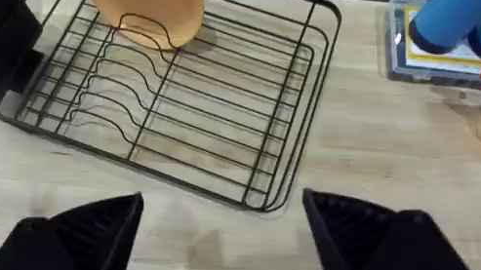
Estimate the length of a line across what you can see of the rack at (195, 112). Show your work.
Real size: about 40.4 cm
Edges: (63, 31), (313, 114)
Size in the image = sqrt((313 - 63)^2 + (114 - 31)^2) = 263 px
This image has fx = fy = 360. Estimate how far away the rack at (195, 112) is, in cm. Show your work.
Distance from the camera = focal length * real size / size in the image = 360 * 40.4 / 263 = 55.3 cm
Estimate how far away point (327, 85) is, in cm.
54.4
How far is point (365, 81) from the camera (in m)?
0.548
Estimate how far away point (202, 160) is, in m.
0.503
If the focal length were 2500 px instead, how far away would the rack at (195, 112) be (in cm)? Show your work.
Distance from the camera = focal length * real size / size in the image = 2500 * 40.4 / 263 = 384.0 cm
